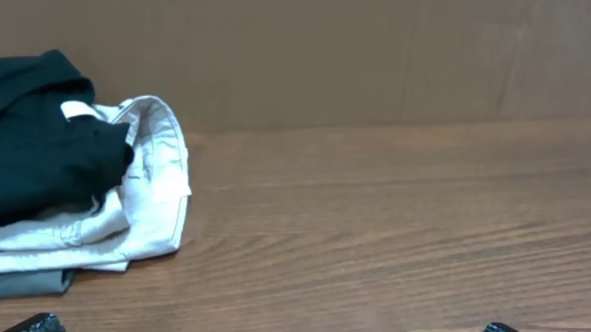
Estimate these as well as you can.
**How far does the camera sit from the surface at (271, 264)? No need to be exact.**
That's 36 cm.

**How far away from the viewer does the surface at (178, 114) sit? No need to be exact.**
59 cm from the camera.

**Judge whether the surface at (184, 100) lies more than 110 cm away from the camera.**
nope

